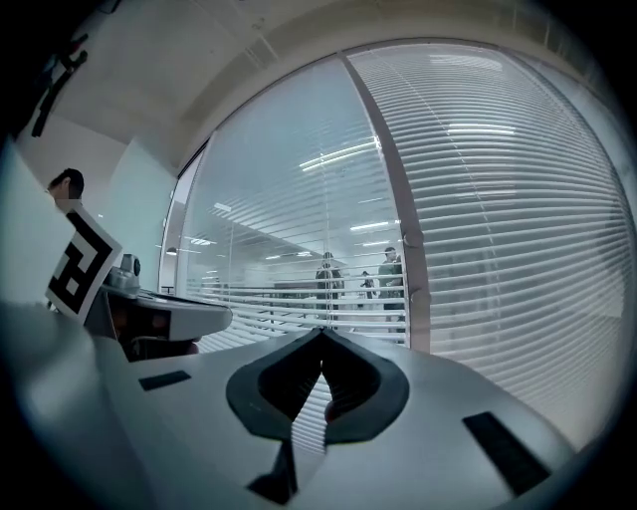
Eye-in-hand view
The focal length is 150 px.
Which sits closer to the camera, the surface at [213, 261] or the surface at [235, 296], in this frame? surface at [235, 296]
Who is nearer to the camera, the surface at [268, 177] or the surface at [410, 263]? surface at [410, 263]
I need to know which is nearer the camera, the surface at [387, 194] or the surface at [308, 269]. surface at [387, 194]
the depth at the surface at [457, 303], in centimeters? 19.3
